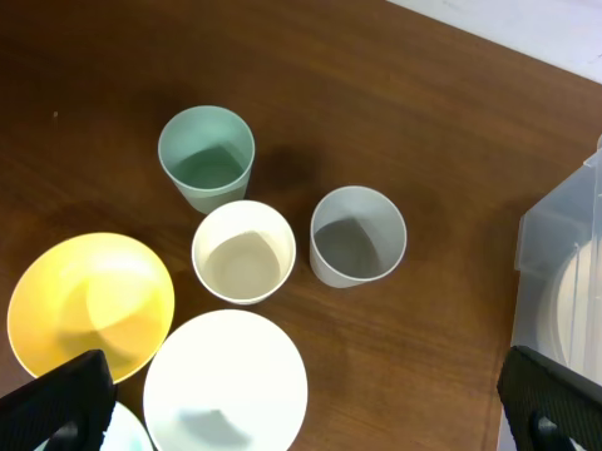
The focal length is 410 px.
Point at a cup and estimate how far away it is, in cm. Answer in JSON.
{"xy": [205, 138], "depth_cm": 37.1}
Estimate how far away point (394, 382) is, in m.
0.364
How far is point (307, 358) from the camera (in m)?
0.362
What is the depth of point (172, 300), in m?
0.320
